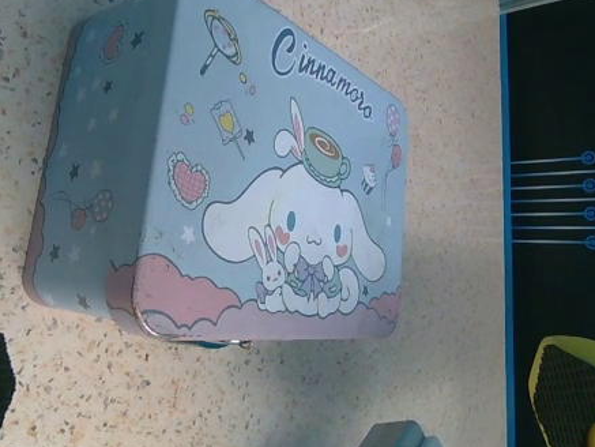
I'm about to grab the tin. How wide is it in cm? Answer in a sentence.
It's about 12.8 centimeters across.

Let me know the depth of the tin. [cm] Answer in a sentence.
Its depth is about 19.1 centimeters.

